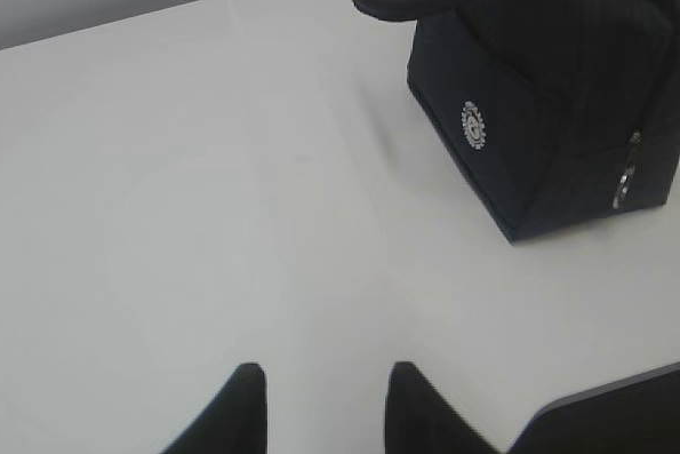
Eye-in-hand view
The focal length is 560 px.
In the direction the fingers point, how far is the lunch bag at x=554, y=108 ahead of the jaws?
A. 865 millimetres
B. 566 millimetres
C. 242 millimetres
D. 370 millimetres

C

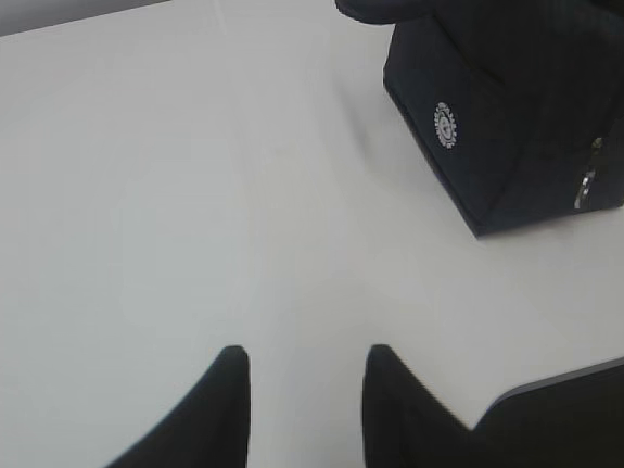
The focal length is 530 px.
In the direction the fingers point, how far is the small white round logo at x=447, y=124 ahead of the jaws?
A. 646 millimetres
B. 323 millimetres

B

